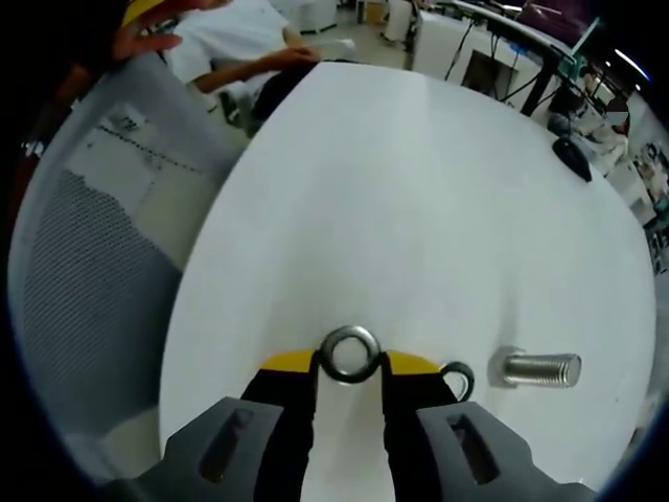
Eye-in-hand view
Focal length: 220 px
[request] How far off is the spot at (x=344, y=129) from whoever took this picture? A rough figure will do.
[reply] 188 millimetres
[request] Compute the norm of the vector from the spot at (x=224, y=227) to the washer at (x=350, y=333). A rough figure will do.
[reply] 119 millimetres
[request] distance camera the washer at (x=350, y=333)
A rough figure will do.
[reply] 124 millimetres
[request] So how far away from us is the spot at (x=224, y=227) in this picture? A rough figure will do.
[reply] 152 millimetres
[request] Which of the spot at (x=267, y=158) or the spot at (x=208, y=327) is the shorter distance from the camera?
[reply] The spot at (x=208, y=327)
